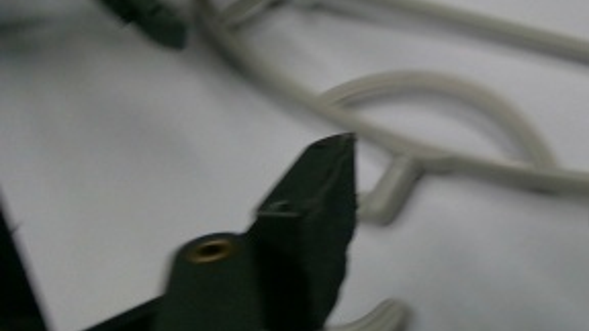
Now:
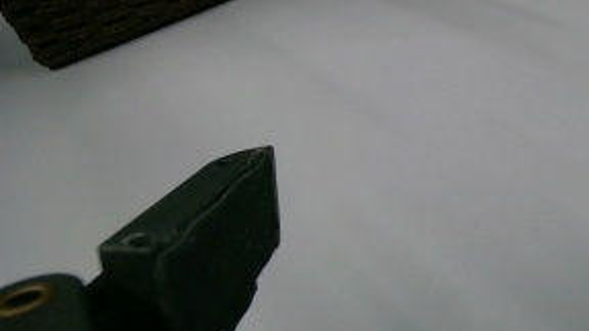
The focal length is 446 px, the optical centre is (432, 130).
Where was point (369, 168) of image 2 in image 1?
[377, 120]
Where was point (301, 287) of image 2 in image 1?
hidden
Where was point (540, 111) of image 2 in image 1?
[555, 66]
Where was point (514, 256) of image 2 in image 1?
[527, 215]
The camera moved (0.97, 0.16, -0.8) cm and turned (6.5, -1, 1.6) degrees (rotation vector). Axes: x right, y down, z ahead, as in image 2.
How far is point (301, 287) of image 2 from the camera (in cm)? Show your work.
Match in image 1: hidden, so can't triangulate
Depth by eye: about 18.8 cm
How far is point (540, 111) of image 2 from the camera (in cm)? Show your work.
Match in image 1: (555, 66)
Lens distortion: small
With the camera's turn undone = (555, 66) rotated by (-6.5, 1, -1.6) degrees = (561, 113)
Shift in x = 561 - 540 = 21 px
Pixels from centre = 561 - 432 = 129 px
Depth = (focal length * move right - pixels from centre * move ahead) / shift = (446 * 0.97 - 129 * (-0.8)) / 21 = (432.62 - (-103.2)) / 21 = 535.82 / 21 = 25.5 cm
